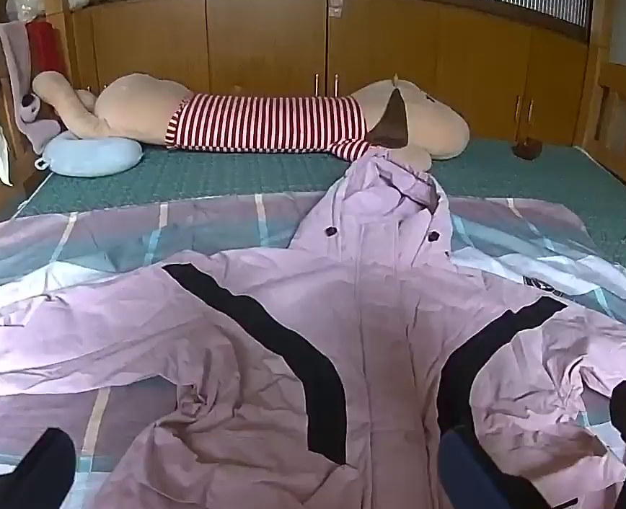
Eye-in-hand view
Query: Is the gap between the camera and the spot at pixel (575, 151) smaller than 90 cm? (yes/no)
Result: no
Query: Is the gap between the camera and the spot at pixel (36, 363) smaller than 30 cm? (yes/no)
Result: no
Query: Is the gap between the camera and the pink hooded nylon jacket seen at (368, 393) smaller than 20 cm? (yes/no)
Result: no
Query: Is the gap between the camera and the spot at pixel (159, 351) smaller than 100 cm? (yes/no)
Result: yes
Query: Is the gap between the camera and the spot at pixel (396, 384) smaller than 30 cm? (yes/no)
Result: no
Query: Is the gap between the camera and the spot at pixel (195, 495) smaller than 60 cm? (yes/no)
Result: yes
